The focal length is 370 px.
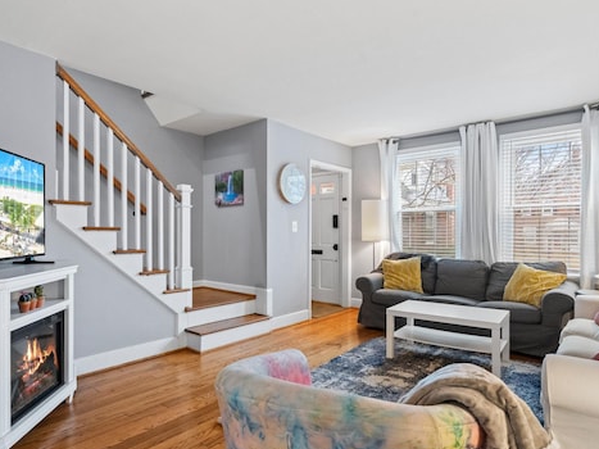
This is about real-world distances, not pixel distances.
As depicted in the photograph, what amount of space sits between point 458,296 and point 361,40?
2.89 metres

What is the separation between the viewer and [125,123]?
14.5ft

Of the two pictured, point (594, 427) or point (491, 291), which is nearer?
point (594, 427)

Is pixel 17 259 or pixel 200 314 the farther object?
pixel 200 314

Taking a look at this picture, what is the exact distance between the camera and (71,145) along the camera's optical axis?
3619 mm

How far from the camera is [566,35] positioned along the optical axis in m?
2.50

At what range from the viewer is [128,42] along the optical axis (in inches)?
104

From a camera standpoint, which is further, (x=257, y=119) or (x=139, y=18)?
(x=257, y=119)

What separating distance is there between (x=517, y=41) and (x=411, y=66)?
723mm

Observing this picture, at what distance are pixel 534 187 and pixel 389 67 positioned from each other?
2458 millimetres

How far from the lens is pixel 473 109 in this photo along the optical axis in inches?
158

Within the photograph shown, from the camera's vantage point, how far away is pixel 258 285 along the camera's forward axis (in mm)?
4384

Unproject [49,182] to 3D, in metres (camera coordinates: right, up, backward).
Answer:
(-1.91, 0.31, -2.84)

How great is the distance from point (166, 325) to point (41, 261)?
127 centimetres

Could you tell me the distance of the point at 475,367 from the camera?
36.2 inches

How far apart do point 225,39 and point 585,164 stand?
376 centimetres

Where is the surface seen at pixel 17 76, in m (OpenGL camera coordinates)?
(-2.02, 1.05, -2.70)

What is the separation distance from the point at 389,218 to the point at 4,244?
427cm

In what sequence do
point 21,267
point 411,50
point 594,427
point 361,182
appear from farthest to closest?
1. point 361,182
2. point 411,50
3. point 21,267
4. point 594,427

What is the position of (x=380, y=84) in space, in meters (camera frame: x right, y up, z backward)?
(0.72, 1.24, -3.33)

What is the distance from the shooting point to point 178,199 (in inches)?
148

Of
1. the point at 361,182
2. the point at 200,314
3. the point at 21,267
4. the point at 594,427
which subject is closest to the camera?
the point at 594,427

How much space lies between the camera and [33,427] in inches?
83.4
